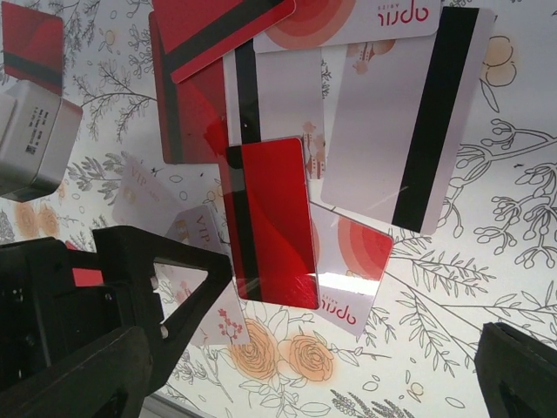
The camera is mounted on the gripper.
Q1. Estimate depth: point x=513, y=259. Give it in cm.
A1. 13.2 cm.

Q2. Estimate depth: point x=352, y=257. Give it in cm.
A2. 17.1 cm.

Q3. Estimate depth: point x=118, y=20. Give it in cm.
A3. 23.5 cm.

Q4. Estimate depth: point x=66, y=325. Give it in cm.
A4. 13.5 cm.

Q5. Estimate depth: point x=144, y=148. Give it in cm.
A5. 24.3 cm.

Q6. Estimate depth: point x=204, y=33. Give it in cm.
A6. 19.6 cm.

